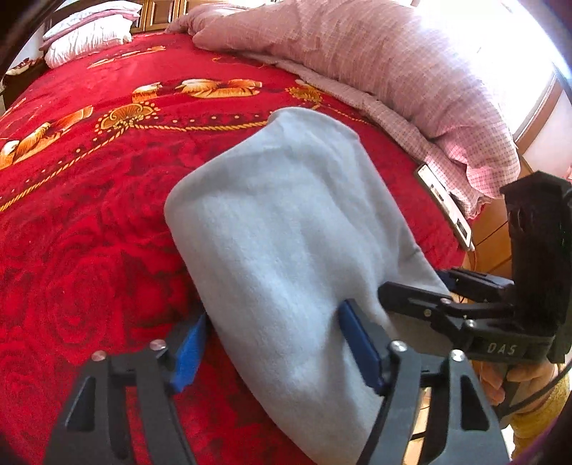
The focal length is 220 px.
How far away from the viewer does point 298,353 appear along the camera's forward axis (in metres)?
0.091

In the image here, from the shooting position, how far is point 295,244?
4.26 inches

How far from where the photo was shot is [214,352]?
0.103 m

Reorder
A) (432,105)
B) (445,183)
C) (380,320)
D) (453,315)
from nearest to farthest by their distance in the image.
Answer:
1. (453,315)
2. (380,320)
3. (432,105)
4. (445,183)

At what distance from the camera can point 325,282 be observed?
11.2 centimetres

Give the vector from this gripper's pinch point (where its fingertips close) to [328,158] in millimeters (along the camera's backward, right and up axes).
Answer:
(0, 33, 90)

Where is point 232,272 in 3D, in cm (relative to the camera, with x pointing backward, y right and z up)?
(-9.2, -1.9, -1.2)

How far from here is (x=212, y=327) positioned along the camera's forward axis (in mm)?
107

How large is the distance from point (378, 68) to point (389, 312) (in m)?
0.413

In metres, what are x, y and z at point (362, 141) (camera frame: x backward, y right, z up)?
(-0.278, 0.125, 0.150)

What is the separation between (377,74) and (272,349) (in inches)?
17.98

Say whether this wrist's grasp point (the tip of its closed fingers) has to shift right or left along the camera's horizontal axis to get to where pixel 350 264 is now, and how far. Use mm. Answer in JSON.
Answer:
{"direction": "right", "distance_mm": 42}

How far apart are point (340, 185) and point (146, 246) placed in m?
0.127

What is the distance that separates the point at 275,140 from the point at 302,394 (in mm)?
136

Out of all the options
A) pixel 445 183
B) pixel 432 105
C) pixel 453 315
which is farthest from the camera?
pixel 445 183

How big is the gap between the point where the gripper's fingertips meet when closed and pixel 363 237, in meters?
0.067

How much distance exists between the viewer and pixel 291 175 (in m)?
0.118

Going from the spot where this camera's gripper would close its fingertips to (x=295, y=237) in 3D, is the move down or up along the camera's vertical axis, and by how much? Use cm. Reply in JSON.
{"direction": "up", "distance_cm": 3.8}

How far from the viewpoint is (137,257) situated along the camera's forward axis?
0.370 feet

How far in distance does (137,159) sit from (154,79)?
0.251m

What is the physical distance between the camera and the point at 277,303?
0.092 meters

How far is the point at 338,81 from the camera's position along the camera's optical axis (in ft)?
1.230

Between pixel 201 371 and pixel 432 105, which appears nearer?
pixel 201 371

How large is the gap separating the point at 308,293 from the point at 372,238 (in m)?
0.063

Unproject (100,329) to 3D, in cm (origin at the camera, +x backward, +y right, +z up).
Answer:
(-8.6, -9.7, -4.7)

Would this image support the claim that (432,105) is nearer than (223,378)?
No
